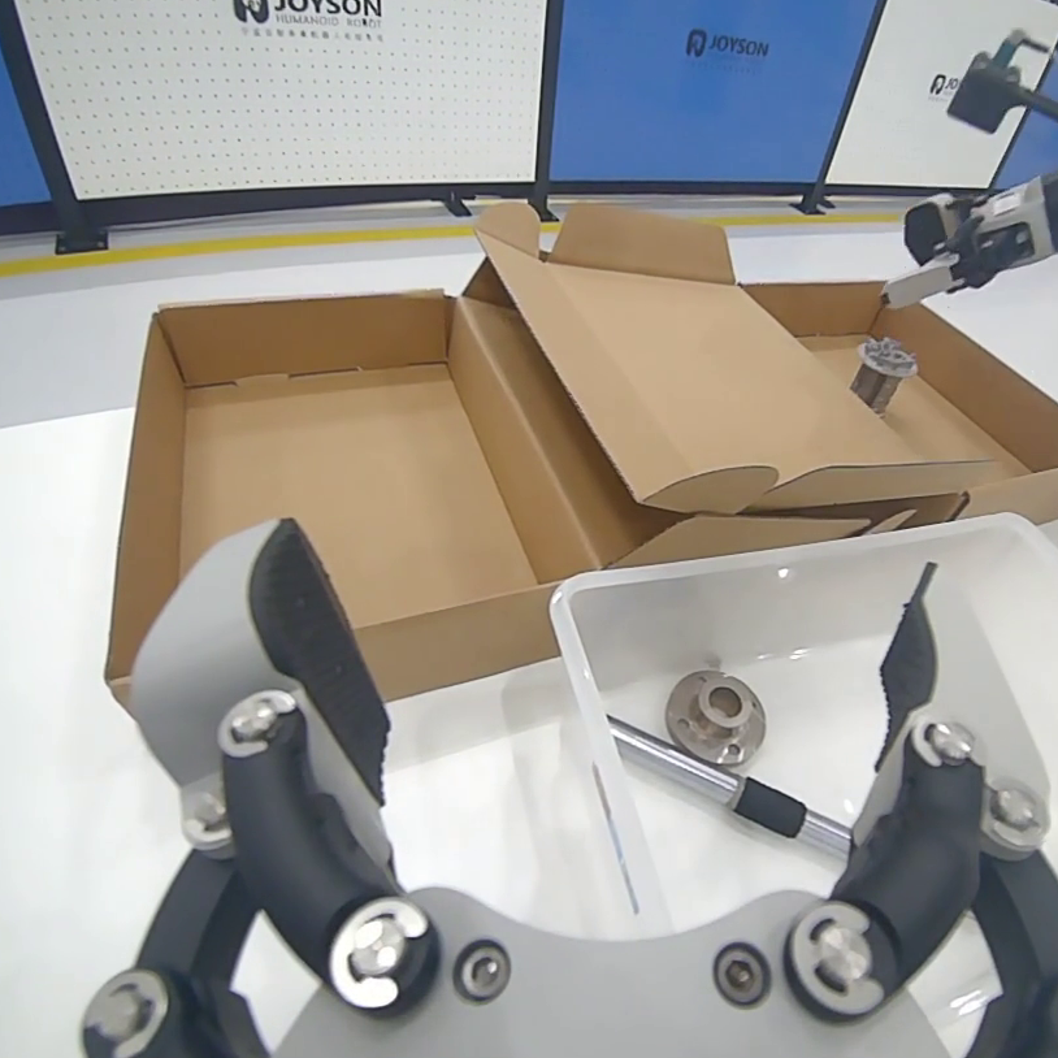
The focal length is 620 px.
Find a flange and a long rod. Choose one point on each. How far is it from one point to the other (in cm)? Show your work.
Flange: pixel (720, 710), depth ≈ 34.7 cm
Long rod: pixel (729, 794), depth ≈ 32.4 cm
Difference in the image plane ≈ 3.8 cm
Depth difference = 34.7 − 32.4 = 2.3 cm
Straight-line distance = √(difference in the image plane² + depth difference²) = √(3.8² + 2.3²) = 4.4 cm
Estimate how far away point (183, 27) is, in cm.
140.2
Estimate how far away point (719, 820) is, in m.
0.321
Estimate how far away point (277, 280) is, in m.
1.732
